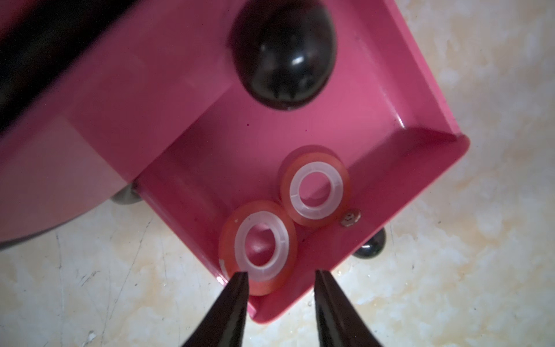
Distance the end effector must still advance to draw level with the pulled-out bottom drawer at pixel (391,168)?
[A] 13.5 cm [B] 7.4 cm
[B]
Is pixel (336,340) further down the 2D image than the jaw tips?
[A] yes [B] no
[A]
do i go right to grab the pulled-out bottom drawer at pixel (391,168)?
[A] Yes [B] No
[A]
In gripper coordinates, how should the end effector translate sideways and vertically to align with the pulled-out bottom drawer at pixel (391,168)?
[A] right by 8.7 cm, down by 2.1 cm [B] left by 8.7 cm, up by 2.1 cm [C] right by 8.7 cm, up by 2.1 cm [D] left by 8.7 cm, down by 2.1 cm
[C]
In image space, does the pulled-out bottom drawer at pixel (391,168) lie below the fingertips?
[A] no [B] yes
[A]
